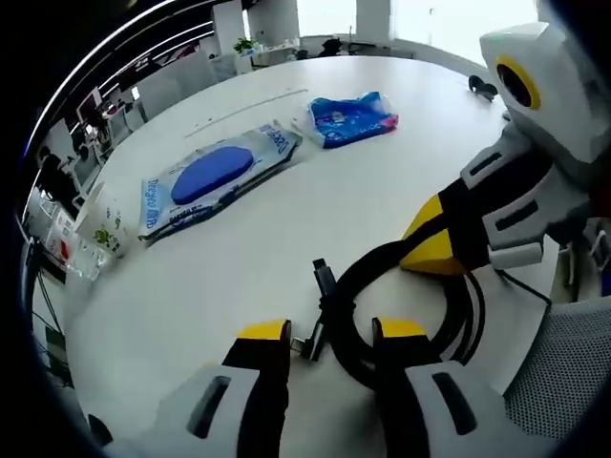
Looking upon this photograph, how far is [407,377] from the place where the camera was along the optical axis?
0.05 m

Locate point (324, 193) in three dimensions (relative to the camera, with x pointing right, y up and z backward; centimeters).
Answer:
(-0.1, 3.9, -18.7)

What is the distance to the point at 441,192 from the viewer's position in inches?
4.81

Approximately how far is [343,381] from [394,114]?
32.1 cm

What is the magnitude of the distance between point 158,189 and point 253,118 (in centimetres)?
20.2

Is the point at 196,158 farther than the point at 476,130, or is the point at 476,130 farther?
the point at 476,130

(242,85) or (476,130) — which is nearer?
(476,130)

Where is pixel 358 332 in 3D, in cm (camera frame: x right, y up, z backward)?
(2.2, -6.4, -12.2)

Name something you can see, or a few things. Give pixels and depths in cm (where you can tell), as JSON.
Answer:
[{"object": "coiled black cable", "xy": [363, 286]}, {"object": "white table", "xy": [239, 277], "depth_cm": 14.4}, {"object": "blue packet", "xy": [351, 116], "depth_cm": 25.2}, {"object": "grey mesh chair", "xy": [563, 372]}]

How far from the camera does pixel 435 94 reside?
1.292ft

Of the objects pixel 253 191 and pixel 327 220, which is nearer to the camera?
pixel 327 220

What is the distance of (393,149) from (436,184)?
72 millimetres

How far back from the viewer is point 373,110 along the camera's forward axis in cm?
26.3

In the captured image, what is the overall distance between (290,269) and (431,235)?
4.08 inches

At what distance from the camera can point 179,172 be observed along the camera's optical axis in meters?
0.21

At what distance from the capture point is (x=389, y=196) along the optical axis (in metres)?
0.18

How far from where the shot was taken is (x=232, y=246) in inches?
6.26

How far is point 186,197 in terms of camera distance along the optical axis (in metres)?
0.18
